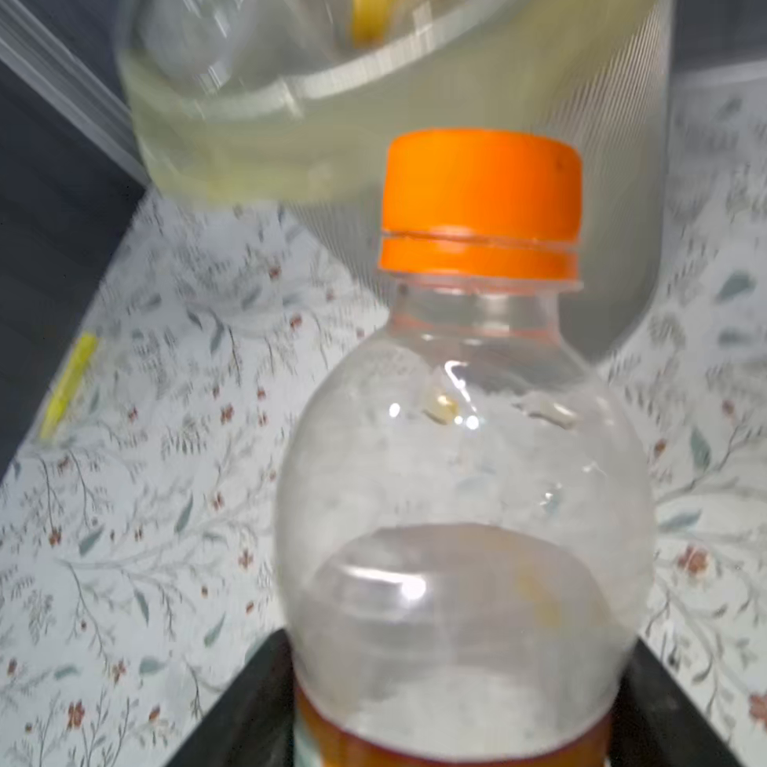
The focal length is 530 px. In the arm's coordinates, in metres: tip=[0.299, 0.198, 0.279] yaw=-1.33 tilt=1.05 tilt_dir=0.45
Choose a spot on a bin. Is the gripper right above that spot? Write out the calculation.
Bin: pixel (626, 143)
Spot straight below the gripper: (616, 692)
Offset right in the picture: about 0.054 m
Offset up in the picture: about 0.206 m
Picture right, in the arm's axes = (cos(yaw), sin(yaw)) = (cos(-1.33), sin(-1.33)) = (0.238, -0.971)
Picture up, in the arm's axes = (-sin(yaw), cos(yaw)) = (0.971, 0.238)
Move = offset right * picture right + offset up * picture up = 0.054 * (0.238, -0.971) + 0.206 * (0.971, 0.238) = (0.213, -0.003) m
Goal = tip + move = (0.299, 0.198) + (0.213, -0.003) = (0.512, 0.195) m
Distance to move = sqrt(0.213^2 + (-0.003)^2) = 0.213 m
Lined up (within 0.02 m)? 0.213 >= 0.02, so no
